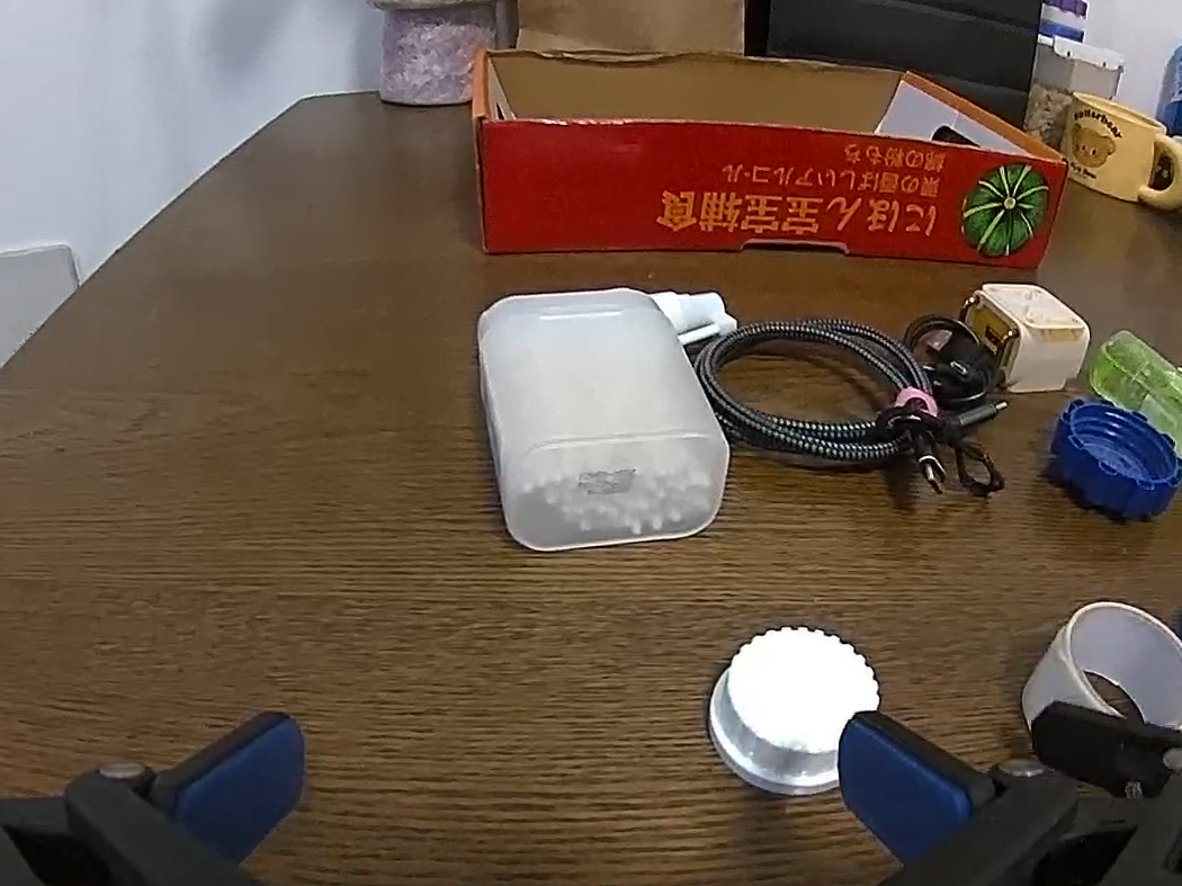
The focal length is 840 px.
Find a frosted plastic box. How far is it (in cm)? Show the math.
Location: (606, 438)
Edge pixels: (489, 428), (708, 405)
Span in the image = sqrt((708 - 489)^2 + (428 - 405)^2) = 220 px
Physical span ≈ 6.4 cm
Distance = focal length * physical span / span in the image = 840 * 6.4 / 220 = 24.4 cm
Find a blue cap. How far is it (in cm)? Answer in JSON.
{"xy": [1125, 468], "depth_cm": 26.4}
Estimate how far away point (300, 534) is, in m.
0.25
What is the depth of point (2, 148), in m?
0.78
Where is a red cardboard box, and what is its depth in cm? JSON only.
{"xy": [592, 149], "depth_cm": 37.0}
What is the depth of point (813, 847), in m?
0.17
